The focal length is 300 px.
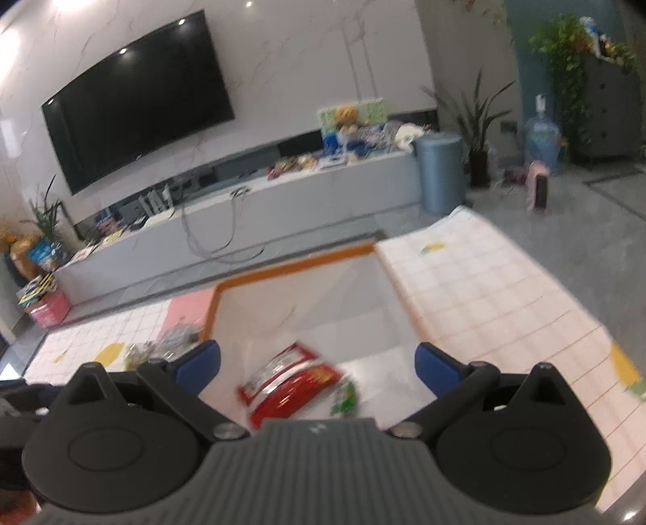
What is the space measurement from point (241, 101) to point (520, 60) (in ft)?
6.511

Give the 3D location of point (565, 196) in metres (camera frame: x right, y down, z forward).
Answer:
(1.541, -0.481, 1.385)

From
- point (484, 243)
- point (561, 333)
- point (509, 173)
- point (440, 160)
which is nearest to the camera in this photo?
point (561, 333)

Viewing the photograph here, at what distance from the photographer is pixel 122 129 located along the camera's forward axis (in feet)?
4.404

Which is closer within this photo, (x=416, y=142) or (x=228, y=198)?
(x=416, y=142)

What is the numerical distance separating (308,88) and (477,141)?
107.6 centimetres

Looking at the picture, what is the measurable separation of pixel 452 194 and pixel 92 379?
1.618 meters

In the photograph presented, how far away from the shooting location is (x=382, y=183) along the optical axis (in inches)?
62.13

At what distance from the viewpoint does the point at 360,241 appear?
148.0 centimetres

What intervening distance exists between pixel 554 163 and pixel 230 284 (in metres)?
2.319

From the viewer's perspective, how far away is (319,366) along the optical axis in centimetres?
36.3

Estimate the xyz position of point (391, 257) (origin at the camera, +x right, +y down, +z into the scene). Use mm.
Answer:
(134, -30, 557)

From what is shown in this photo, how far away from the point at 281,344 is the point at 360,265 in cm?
16.1

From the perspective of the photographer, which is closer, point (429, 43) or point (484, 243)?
point (484, 243)

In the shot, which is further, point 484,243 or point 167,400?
point 484,243

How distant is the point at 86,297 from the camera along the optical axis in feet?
5.587

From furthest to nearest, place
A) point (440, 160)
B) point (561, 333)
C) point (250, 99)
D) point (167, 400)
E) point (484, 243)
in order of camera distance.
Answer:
point (250, 99)
point (440, 160)
point (484, 243)
point (561, 333)
point (167, 400)

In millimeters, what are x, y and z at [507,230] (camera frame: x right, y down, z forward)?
(907, -204, 1257)

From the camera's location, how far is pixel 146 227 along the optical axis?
5.051 feet

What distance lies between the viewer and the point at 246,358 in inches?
16.45

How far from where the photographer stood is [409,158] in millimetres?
1515

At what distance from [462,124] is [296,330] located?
175.1cm

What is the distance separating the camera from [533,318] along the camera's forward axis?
348 mm
